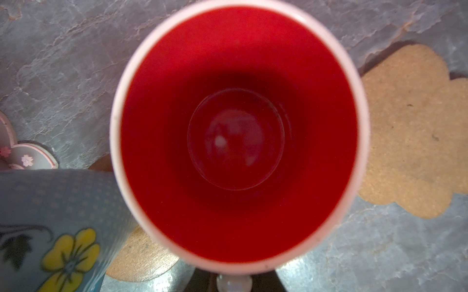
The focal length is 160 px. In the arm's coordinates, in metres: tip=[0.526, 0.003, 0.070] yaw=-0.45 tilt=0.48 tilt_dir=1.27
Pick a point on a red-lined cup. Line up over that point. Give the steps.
Red-lined cup: pixel (239, 123)
Where the gripper would land: (236, 203)
Error right in the image ≈ 0.003 m
Error up in the image ≈ 0.065 m
Image right, in the arm's axes = (cos(yaw), sin(yaw)) = (cos(-0.45), sin(-0.45)) = (0.900, -0.435)
Image up, in the arm's axes = (-sin(yaw), cos(yaw)) = (0.435, 0.900)
Move = error right × image right + error up × image up = 0.003 × (0.900, -0.435) + 0.065 × (0.435, 0.900) = (0.031, 0.057) m
Goal = tip + move = (0.526, 0.003) + (0.031, 0.057) = (0.557, 0.060) m
Distance to move = √(0.031² + 0.057²) = 0.065 m
Lined up already (within 0.02 m)? 0.065 ≥ 0.02, so no
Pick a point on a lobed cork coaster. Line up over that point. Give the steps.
Lobed cork coaster: pixel (416, 172)
Where the gripper would land: (236, 203)
Error right in the image ≈ 0.147 m
Error up in the image ≈ 0.030 m
Image right, in the arm's axes = (cos(yaw), sin(yaw)) = (cos(-0.45), sin(-0.45)) = (0.900, -0.435)
Image up, in the arm's axes = (-sin(yaw), cos(yaw)) = (0.435, 0.900)
Move = error right × image right + error up × image up = 0.147 × (0.900, -0.435) + 0.030 × (0.435, 0.900) = (0.145, -0.037) m
Goal = tip + move = (0.526, 0.003) + (0.145, -0.037) = (0.671, -0.034) m
Distance to move = √(0.145² + (-0.037)²) = 0.150 m
Lined up already (within 0.02 m)? 0.150 ≥ 0.02, so no
